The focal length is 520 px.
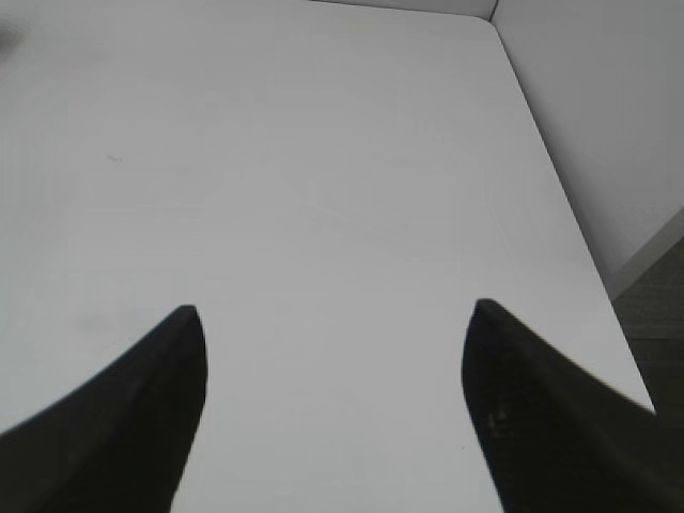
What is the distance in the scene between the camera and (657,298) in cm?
154.8

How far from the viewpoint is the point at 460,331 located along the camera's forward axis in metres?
0.39

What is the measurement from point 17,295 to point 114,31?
0.32m

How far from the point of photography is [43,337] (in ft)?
1.12

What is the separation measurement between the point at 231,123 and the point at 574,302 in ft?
1.10

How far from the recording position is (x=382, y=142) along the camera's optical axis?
50.2 cm

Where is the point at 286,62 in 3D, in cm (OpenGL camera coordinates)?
(-6.1, 18.5, -55.7)

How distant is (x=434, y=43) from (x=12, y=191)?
0.46m

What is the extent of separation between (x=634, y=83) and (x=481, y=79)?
17.0 cm

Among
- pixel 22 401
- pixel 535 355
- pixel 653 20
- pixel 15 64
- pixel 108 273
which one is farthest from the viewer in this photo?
pixel 15 64

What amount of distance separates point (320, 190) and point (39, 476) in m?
0.40

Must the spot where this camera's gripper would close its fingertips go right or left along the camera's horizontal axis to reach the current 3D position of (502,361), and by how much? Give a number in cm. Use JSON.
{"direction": "right", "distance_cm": 3.1}

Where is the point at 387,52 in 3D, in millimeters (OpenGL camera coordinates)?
(49, 208, -594)

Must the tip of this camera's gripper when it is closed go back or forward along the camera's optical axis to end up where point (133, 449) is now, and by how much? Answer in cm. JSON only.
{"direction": "back", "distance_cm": 4.2}

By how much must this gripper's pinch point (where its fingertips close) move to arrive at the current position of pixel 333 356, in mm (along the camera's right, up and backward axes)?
(-6, -57, -240)

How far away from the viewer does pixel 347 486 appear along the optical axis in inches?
12.29

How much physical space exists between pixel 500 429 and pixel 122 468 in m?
0.07

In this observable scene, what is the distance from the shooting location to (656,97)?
432 millimetres

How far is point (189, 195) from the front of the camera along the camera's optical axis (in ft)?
1.41

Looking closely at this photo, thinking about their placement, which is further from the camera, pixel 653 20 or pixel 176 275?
pixel 653 20

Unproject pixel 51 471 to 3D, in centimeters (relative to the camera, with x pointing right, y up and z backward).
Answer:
(-3.4, -2.7, -6.1)

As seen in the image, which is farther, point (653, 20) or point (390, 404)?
point (653, 20)

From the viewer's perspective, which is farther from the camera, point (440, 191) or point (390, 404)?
point (440, 191)

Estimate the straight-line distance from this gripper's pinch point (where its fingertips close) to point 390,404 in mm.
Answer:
243

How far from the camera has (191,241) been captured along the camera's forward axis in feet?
1.32

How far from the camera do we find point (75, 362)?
33.5 centimetres

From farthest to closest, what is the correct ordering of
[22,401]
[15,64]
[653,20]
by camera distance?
[15,64] → [653,20] → [22,401]
